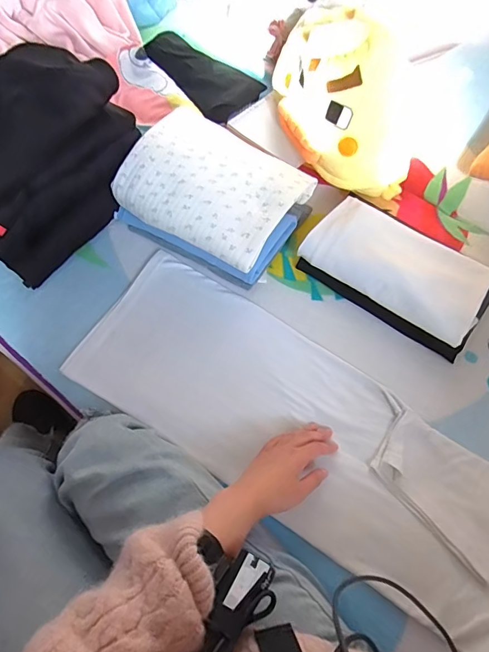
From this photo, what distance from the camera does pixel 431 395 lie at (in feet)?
1.98

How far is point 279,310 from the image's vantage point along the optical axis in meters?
0.65

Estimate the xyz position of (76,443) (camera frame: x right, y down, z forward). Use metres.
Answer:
(-0.197, 0.137, 0.500)

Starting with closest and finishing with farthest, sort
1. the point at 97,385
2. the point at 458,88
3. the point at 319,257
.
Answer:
1. the point at 97,385
2. the point at 319,257
3. the point at 458,88

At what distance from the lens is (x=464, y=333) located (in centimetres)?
60.2

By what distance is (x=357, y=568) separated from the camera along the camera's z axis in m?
0.50

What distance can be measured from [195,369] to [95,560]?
0.853 ft

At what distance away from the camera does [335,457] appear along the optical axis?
0.56m

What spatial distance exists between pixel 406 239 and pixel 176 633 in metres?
0.57

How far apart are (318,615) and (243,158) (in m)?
0.60

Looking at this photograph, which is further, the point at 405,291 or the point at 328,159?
the point at 328,159

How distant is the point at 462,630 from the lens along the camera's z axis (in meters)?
0.47

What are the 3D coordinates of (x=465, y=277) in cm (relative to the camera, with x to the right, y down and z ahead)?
(31.9, -7.0, 61.7)

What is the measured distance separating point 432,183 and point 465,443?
0.46 meters

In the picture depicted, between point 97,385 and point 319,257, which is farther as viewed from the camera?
point 319,257

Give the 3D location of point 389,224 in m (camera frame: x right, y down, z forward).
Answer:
(0.225, -0.159, 0.666)

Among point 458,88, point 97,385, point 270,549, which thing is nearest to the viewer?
point 270,549

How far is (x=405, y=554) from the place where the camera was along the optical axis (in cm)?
50.7

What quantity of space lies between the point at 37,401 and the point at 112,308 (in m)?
0.37

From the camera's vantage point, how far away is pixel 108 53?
33.38 inches

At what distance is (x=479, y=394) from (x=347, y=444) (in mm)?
210

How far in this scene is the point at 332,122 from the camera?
661 mm

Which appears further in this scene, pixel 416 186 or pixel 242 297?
pixel 416 186
